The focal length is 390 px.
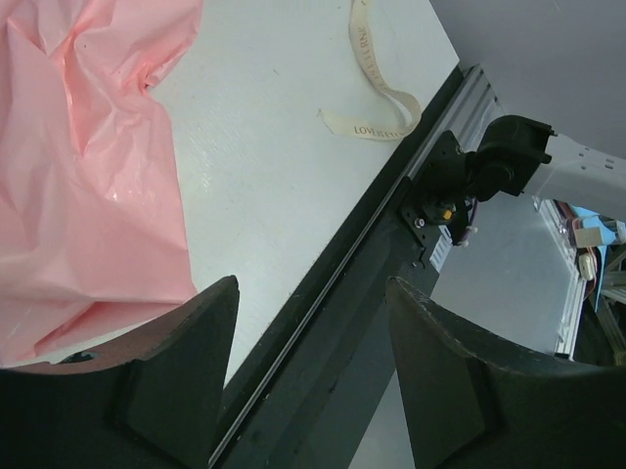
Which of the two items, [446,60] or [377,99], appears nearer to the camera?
[377,99]

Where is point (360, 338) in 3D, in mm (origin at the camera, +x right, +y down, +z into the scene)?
(49, 107, 421)

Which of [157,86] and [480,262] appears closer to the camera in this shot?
[157,86]

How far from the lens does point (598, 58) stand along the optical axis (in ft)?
1.984

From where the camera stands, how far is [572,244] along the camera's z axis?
34.42 inches

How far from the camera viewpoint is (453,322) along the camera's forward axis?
9.6 centimetres

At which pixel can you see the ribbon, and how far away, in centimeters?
[377, 74], 49.7 centimeters

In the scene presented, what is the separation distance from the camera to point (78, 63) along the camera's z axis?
0.225m

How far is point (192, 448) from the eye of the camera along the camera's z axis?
95mm

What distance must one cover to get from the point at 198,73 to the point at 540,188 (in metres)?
0.385

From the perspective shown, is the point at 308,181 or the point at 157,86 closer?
the point at 157,86

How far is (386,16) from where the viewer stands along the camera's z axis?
53.5 cm

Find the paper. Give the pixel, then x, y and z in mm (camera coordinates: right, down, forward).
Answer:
(88, 165), at (-137, -45, 229)

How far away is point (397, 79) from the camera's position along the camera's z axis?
0.531 metres

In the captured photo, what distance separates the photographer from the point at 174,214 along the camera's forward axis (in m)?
0.273

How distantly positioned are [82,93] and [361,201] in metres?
0.303

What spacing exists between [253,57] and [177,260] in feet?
0.760

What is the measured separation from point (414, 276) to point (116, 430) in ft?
1.503

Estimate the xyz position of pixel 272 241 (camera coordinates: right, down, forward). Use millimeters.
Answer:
(-41, 1, 367)
